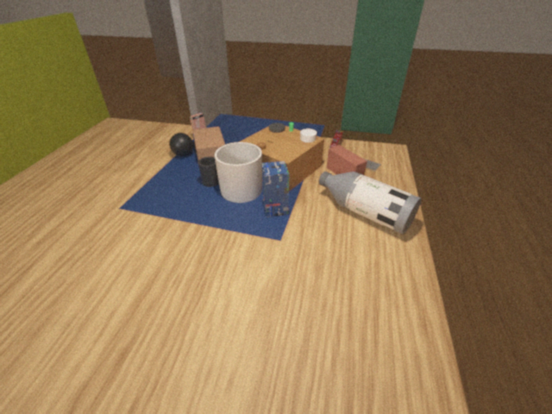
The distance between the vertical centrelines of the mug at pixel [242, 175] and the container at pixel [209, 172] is 7.5 cm.
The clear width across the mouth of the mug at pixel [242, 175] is 8.3 cm.
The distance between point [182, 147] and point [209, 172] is 14.0 cm.
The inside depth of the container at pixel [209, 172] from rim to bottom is 4.7 cm.
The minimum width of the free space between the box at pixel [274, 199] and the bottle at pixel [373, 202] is 7.2 cm.
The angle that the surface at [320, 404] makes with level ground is 0 deg.
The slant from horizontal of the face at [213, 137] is 0 deg.
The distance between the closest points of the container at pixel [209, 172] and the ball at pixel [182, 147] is 9.9 cm.
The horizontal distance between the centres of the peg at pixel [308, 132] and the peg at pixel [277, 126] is 8.3 cm.
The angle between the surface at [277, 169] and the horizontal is 0 deg.
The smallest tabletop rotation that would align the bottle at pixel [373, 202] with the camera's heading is 49 deg.
